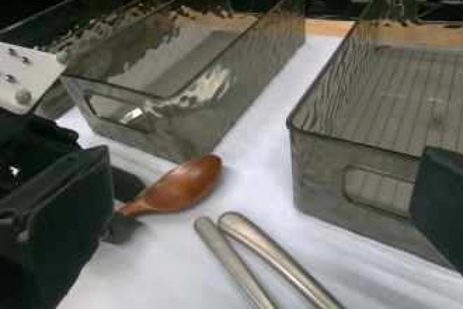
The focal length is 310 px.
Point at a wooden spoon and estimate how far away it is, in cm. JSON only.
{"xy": [183, 186], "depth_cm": 23.3}
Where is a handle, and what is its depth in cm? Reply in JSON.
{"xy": [235, 225], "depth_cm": 21.0}
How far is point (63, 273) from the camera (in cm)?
6.7
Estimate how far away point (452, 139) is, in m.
0.236
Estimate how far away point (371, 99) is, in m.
0.289
